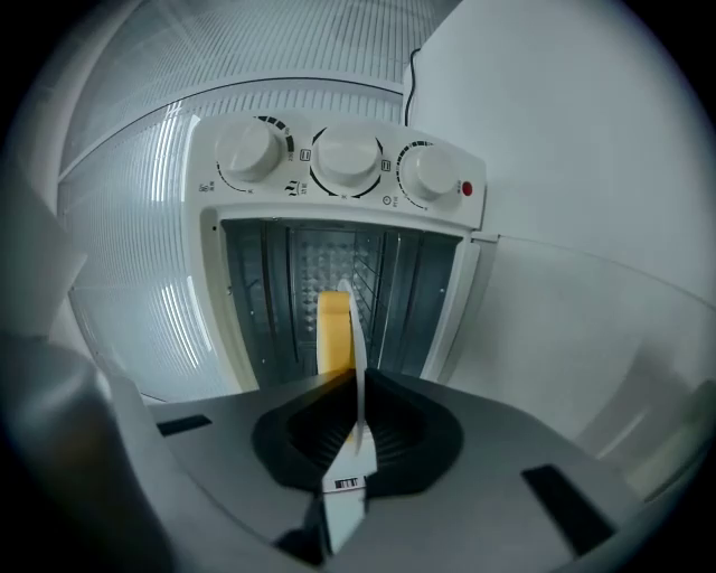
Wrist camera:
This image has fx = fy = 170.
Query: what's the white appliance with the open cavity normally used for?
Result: It's an oven, used for baking, toasting or heating food.
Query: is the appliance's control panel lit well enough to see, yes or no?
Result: Yes
Query: Which one is closer to the lens, the spot at column 360, row 376 or the point at column 288, row 397, in this image?
Result: The point at column 288, row 397 is closest.
Query: Give an estimate of the distance between the point at column 291, row 391 and the spot at column 360, row 376. No need to be exact.
Result: Roughly 4 centimetres.
Query: camera to the point at column 342, row 194 distance pls
No need to be exact.
Result: I'd estimate 11 centimetres.
Query: Which one is closer up, the point at column 432, row 204 or the point at column 252, row 169?
Result: The nearer one is the point at column 252, row 169.
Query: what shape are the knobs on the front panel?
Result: round, short cylinders
